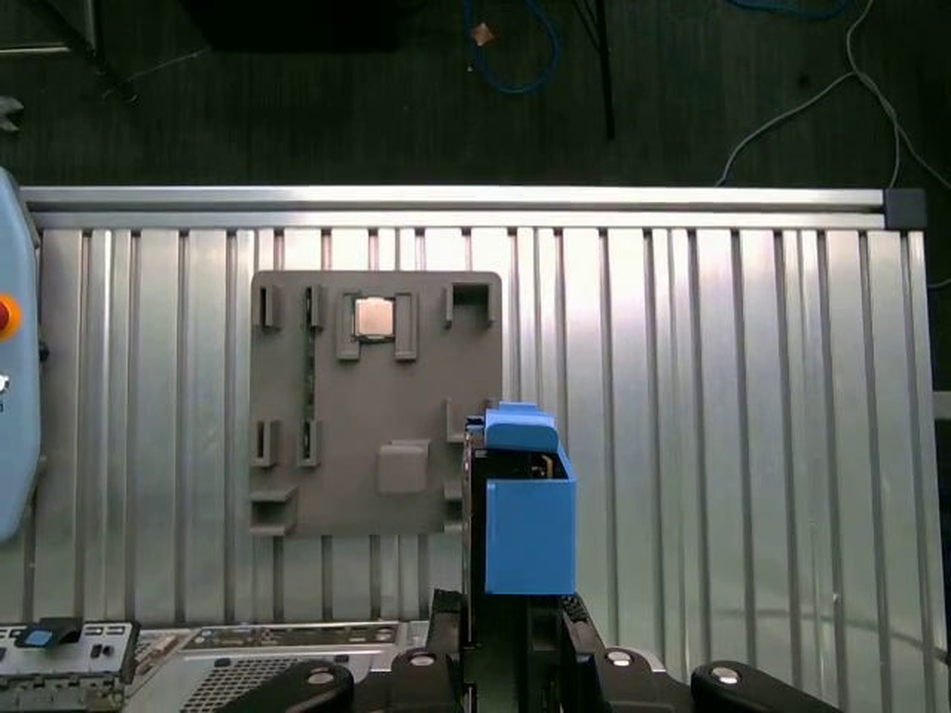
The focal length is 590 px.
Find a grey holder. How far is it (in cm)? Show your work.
Location: (375, 364)
Edge pixels: (375, 272), (375, 532)
Size in the image = 532 - 272 = 260 px
Physical size ≈ 21.3 cm
Distance from the camera = focal length * physical size / size in the image = 590 * 21.3 / 260 = 48.3 cm
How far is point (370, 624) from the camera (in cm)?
46.5
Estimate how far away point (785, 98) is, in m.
1.406
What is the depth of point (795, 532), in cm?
50.2
